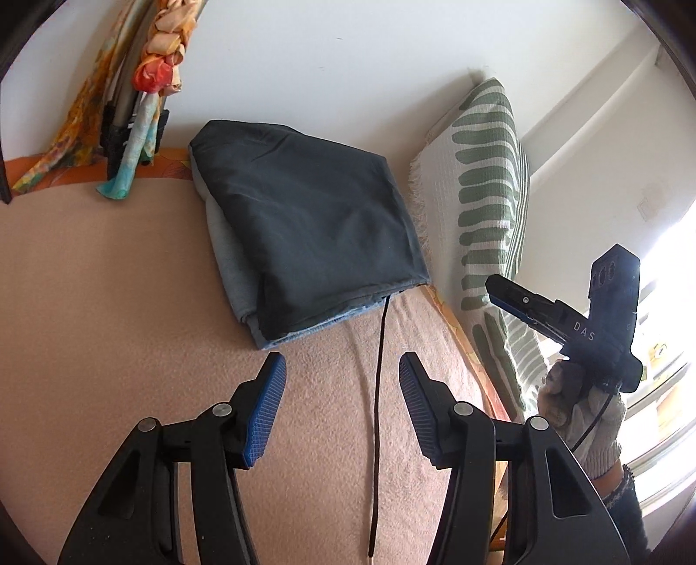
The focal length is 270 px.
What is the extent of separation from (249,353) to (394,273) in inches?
6.36

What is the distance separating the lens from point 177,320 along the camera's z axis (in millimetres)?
157

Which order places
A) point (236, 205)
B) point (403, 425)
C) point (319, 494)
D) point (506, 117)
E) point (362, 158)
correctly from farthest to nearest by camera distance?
point (506, 117) → point (362, 158) → point (403, 425) → point (236, 205) → point (319, 494)

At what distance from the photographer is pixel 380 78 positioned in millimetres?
336

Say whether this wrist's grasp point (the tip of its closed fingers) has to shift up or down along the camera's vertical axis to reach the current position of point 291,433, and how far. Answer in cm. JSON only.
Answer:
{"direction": "down", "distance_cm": 6.7}

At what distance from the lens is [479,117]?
0.421 metres

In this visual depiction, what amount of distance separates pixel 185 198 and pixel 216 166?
5.2 centimetres

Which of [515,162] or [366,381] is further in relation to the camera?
[515,162]

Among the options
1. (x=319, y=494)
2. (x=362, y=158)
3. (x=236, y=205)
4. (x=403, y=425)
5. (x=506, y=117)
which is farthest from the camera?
(x=506, y=117)

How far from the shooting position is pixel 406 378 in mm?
105

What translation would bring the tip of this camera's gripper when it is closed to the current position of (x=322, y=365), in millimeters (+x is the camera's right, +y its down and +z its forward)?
(-18, 31, 87)

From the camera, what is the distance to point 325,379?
0.690ft

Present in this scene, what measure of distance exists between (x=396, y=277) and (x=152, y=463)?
0.253m

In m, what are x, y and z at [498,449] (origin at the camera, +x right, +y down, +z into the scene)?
(0.047, 0.050, 0.061)

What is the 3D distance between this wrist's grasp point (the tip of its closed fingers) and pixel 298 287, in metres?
0.066

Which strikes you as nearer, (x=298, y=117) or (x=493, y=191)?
(x=298, y=117)

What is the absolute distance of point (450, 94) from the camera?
1.437 ft

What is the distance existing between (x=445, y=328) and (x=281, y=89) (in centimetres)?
43.0

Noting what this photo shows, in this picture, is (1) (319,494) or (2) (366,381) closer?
(1) (319,494)

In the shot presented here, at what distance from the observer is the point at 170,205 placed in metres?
0.204

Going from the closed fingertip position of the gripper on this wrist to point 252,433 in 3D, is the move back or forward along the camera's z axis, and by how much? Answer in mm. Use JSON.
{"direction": "back", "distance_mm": 64}

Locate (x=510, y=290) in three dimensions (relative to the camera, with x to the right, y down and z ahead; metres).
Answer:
(0.134, 0.003, 0.188)

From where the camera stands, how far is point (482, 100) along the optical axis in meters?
0.410

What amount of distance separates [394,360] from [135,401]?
24.4 cm

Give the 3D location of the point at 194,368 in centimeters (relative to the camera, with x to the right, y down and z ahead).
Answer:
(-9.8, 5.3, 14.7)

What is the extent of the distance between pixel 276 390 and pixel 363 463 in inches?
5.26

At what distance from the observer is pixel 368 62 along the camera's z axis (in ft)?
0.973
